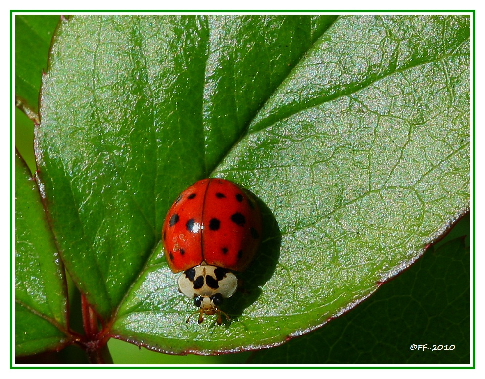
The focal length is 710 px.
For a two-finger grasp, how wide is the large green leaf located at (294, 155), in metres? 0.024 m
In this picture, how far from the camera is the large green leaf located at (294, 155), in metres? 0.040 m
